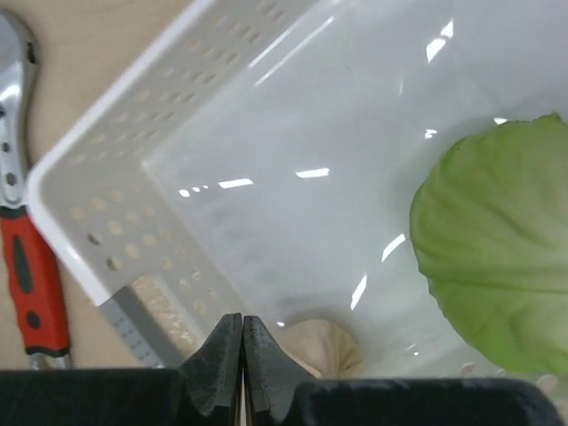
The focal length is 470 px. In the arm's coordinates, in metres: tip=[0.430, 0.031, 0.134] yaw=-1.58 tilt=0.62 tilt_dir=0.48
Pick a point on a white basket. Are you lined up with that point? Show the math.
White basket: at (229, 179)
Where the gripper would land if lowered straight down: (309, 234)
Offset right in the picture ≈ -0.046 m
Offset up in the picture ≈ 0.029 m
Picture right, in the arm's axes = (cos(yaw), sin(yaw)) = (cos(-1.58), sin(-1.58)) = (-0.009, -1.000)
Picture up, in the arm's axes = (-sin(yaw), cos(yaw)) = (1.000, -0.009)
Move = offset right × picture right + offset up × picture up = -0.046 × (-0.009, -1.000) + 0.029 × (1.000, -0.009) = (0.029, 0.046) m
New position = tip + move = (0.430, 0.031) + (0.029, 0.046) = (0.459, 0.077) m
Distance to move = √(0.029² + 0.046²) = 0.054 m
Lined up (within 0.02 m)? 0.054 ≥ 0.02, so no
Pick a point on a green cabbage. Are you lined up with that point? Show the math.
Green cabbage: at (553, 209)
Where the gripper would land if lowered straight down: (309, 234)
Offset right in the picture ≈ 0.090 m
Offset up in the picture ≈ 0.036 m
Picture right, in the arm's axes = (cos(yaw), sin(yaw)) = (cos(-1.58), sin(-1.58)) = (-0.009, -1.000)
Picture up, in the arm's axes = (-sin(yaw), cos(yaw)) = (1.000, -0.009)
Move = offset right × picture right + offset up × picture up = 0.090 × (-0.009, -1.000) + 0.036 × (1.000, -0.009) = (0.035, -0.090) m
New position = tip + move = (0.430, 0.031) + (0.035, -0.090) = (0.465, -0.059) m
Distance to move = √(0.035² + (-0.090)²) = 0.097 m
Lined up (within 0.02 m)? 0.097 ≥ 0.02, so no
